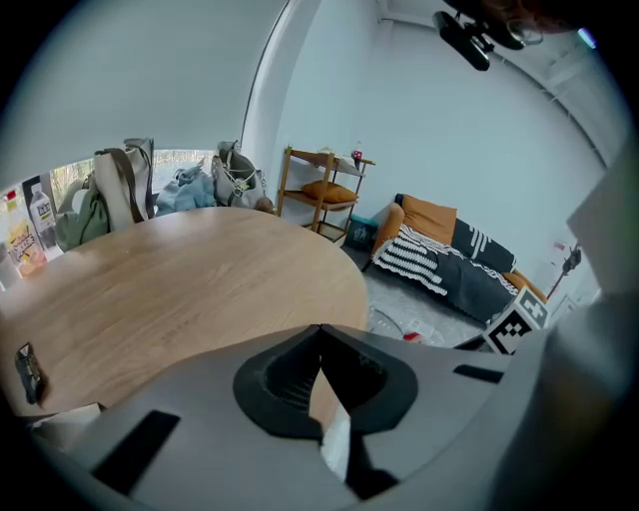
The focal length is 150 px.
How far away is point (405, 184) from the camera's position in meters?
1.293

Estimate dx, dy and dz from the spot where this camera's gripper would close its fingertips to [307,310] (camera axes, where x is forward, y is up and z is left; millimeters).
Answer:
(72, -18, 22)

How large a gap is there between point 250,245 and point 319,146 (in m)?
0.955

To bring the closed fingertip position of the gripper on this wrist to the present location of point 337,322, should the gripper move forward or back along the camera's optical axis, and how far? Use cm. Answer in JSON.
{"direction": "forward", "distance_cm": 6.7}

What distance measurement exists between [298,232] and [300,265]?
14.2cm

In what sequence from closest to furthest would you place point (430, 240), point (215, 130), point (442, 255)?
1. point (215, 130)
2. point (442, 255)
3. point (430, 240)

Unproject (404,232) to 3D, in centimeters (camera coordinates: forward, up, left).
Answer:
(103.0, 16.4, -64.7)

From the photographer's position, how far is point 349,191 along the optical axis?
1.022m

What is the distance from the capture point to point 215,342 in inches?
4.57

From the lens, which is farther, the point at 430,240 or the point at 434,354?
the point at 430,240

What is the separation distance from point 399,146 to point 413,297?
1.392 meters

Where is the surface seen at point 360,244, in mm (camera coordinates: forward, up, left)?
(1486, 100, -431)

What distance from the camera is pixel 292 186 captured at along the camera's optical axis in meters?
0.870

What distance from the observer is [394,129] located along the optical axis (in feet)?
3.657

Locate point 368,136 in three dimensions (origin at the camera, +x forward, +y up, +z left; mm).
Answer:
(1229, 1169, -502)

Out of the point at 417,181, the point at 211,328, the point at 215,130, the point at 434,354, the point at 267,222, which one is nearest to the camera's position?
the point at 434,354

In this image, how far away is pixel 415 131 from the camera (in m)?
1.047

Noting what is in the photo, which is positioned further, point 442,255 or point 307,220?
point 307,220

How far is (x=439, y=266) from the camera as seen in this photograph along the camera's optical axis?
34.31 inches

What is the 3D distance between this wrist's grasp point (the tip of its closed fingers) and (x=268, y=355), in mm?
59

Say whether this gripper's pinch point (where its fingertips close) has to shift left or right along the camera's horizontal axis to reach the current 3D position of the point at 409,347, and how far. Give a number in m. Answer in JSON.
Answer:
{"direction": "right", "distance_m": 0.036}

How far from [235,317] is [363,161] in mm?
1293

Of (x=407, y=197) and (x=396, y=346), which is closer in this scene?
(x=396, y=346)

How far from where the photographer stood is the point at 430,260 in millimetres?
891

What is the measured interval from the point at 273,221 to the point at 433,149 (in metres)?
1.655

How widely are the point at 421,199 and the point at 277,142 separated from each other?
1402 millimetres

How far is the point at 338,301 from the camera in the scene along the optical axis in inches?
8.23
